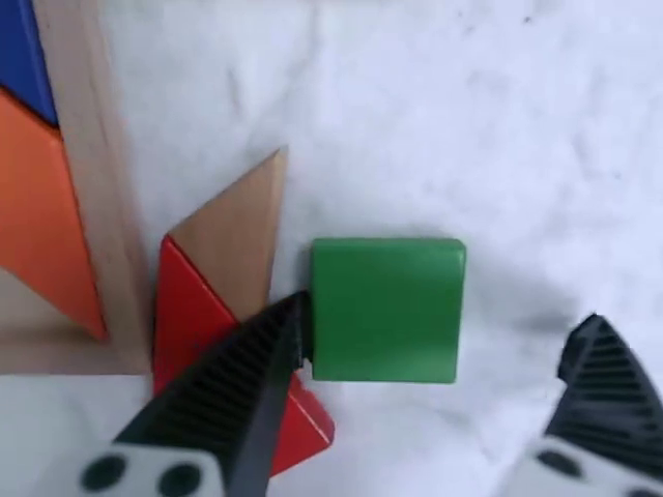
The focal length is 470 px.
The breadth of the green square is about 3 centimetres.
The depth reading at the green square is 10 centimetres.
